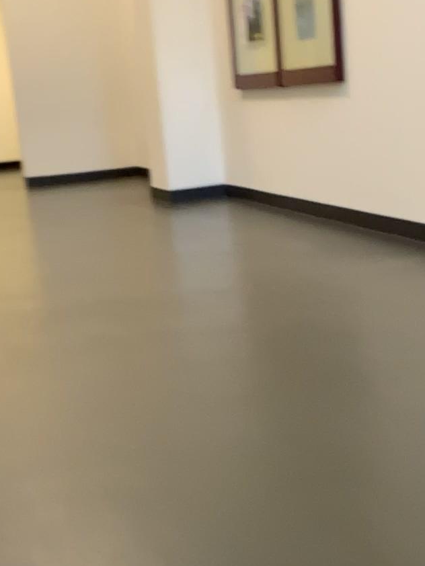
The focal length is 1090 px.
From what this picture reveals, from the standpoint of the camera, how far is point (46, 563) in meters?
2.04

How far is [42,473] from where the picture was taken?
8.40ft

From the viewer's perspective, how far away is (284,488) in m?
2.33

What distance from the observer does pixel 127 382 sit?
10.7ft

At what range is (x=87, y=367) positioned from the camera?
3.48 metres

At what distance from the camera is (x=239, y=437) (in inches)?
106

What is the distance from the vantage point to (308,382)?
311cm
